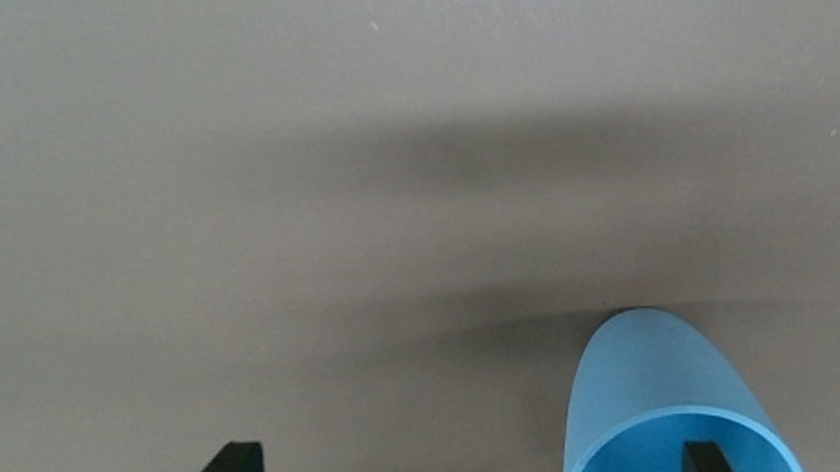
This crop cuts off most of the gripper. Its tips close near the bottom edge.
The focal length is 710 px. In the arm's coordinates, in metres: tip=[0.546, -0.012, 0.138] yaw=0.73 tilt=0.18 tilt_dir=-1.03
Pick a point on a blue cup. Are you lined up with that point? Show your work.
Blue cup: at (656, 390)
Going straight down, the gripper lands at: (507, 240)
Gap right in the picture ≈ 0.053 m
Gap up in the picture ≈ -0.022 m
Picture right, in the arm's axes = (cos(yaw), sin(yaw)) = (cos(0.73), sin(0.73)) = (0.745, 0.667)
Picture up, in the arm's axes = (-sin(yaw), cos(yaw)) = (-0.667, 0.745)
Move = gap right × picture right + gap up × picture up = 0.053 × (0.745, 0.667) + (-0.022) × (-0.667, 0.745) = (0.054, 0.019) m
Goal = tip + move = (0.546, -0.012) + (0.054, 0.019) = (0.600, 0.007) m
Length of the move = √(0.054² + 0.019²) = 0.057 m
Lined up (within 0.02 m)? 0.057 ≥ 0.02, so no
